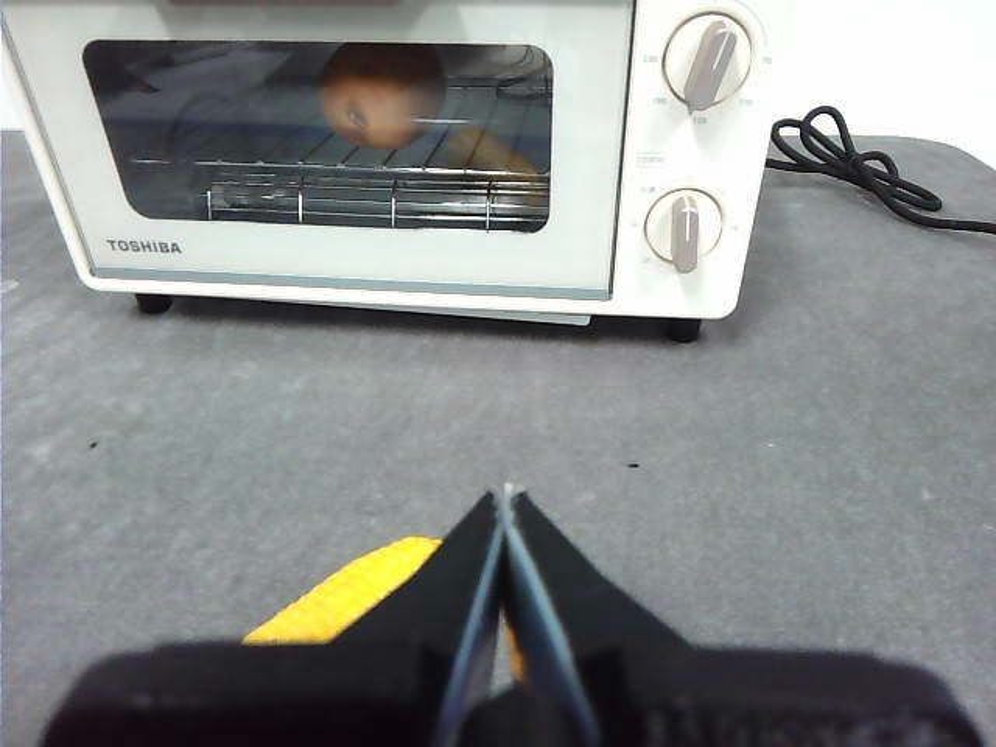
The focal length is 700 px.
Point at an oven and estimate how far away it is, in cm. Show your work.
Pixel: (389, 259)
Edges: (39, 171), (763, 171)
Apparent size = 763 - 39 = 724 px
Real size ≈ 35.9 cm
Distance = focal length × real size / apparent size = 700 × 35.9 / 724 = 34.7 cm
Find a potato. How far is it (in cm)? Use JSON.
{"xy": [377, 92], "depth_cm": 32.6}
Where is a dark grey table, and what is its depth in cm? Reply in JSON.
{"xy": [810, 452], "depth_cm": 32.3}
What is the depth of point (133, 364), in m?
0.38
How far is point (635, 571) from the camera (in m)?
0.27
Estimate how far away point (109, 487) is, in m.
0.30
